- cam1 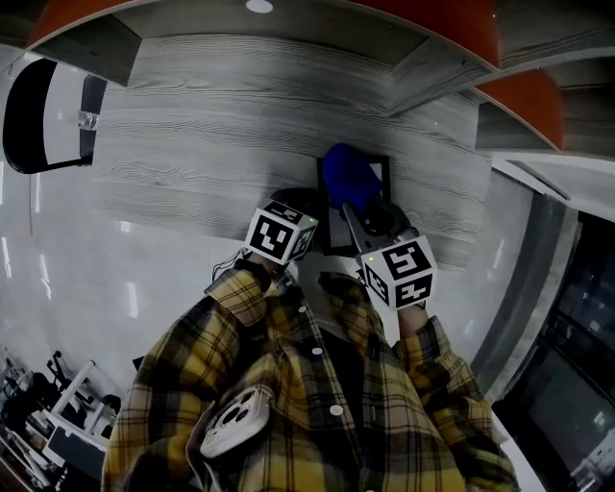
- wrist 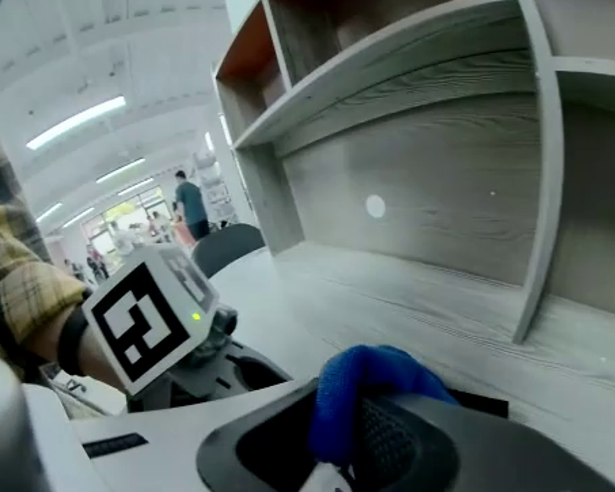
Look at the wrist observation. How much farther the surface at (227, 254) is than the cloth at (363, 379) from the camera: 94.2 centimetres.
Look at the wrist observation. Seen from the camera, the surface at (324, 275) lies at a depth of 43.6 centimetres.
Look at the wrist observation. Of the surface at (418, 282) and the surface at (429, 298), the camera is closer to the surface at (429, 298).
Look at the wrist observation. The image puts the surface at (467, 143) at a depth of 23.0 centimetres.
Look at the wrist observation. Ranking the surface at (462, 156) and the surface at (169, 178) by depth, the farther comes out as the surface at (169, 178).
